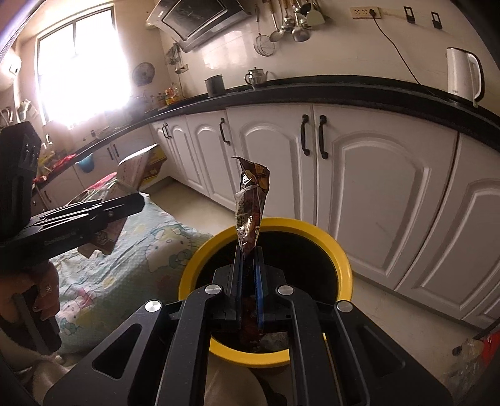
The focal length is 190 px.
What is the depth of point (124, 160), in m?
0.17
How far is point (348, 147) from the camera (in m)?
0.44
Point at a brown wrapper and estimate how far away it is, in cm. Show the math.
Pixel: (250, 199)
Opposite edges: (236, 207), (263, 207)
Size in pixels = 263 − 236 = 27 px
Actual size ≈ 1.7 cm
Depth = focal length × actual size / size in pixels = 190 × 1.7 / 27 = 12.0 cm
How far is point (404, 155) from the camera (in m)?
0.33
